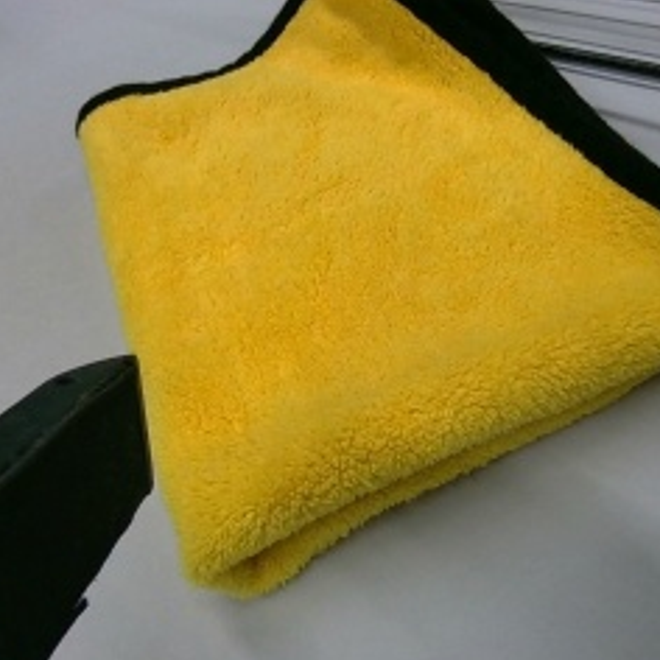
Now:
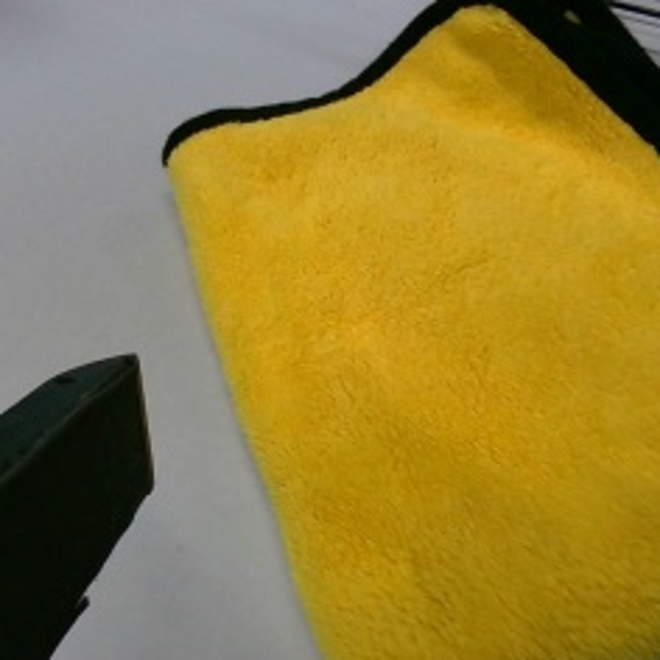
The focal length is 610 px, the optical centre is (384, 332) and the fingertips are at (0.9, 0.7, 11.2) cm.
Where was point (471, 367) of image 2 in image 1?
[315, 268]
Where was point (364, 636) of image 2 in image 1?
[190, 472]
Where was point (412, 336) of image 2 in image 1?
[270, 250]
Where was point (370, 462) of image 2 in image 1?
[220, 349]
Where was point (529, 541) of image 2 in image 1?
[337, 389]
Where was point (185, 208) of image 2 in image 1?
[91, 169]
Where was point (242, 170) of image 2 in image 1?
[142, 134]
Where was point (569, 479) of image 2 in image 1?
[380, 342]
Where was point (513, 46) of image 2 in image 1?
[368, 1]
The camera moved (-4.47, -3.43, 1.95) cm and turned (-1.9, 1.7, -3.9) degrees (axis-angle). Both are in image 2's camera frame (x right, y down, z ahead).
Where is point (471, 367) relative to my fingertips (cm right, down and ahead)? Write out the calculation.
Same point in image 1: (315, 268)
Lens distortion: small
Corrected for the turn = (315, 268) rotated by (1.9, -1.7, 3.9) degrees = (302, 242)
Disparity in x = 302 - 471 = -169 px
Pixels from centre = 302 - 384 = -82 px
Depth = (focal length * move right - pixels from centre * move ahead) / disparity = (610 * (-4.47) - (-82) * 1.95) / (-169) = (-2726.7 - (-159.9)) / (-169) = -2566.8 / (-169) = 15.2 cm
Right of the camera = (x - centre x) * depth / focal length = (471 - 384) * 15.2 / 610 = 2.2 cm
Down from the camera = (y - centre y) * depth / focal length = (367 - 332) * 15.2 / 610 = 0.9 cm
Offset = (right, down, depth) - fingertips = (2.2, 0.9, 15.2) - (0.9, 0.7, 11.2) = (1.3, 0.2, 4.0) cm
Between the fingers? no
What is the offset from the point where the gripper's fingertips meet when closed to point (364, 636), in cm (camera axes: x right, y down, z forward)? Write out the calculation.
Same point in image 1: (190, 472)
Lens distortion: small
Corrected for the turn = (190, 472) rotated by (1.9, -1.7, 3.9) degrees = (163, 438)
Disparity in x = 163 - 364 = -201 px
Pixels from centre = 163 - 384 = -221 px
Depth = (focal length * move right - pixels from centre * move ahead) / disparity = (610 * (-4.47) - (-221) * 1.95) / (-201) = (-2726.7 - (-430.95)) / (-201) = -2295.75 / (-201) = 11.4 cm
Right of the camera = (x - centre x) * depth / focal length = (364 - 384) * 11.4 / 610 = -0.4 cm
Down from the camera = (y - centre y) * depth / focal length = (636 - 332) * 11.4 / 610 = 5.7 cm
Offset = (right, down, depth) - fingertips = (-0.4, 5.7, 11.4) - (0.9, 0.7, 11.2) = (-1.3, 5.0, 0.2) cm
Between the fingers? no
